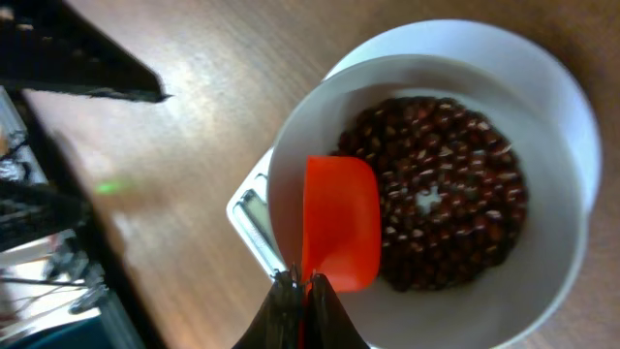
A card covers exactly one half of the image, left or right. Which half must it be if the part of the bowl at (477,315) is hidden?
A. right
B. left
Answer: A. right
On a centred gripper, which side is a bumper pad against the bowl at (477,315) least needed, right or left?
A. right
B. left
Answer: B. left
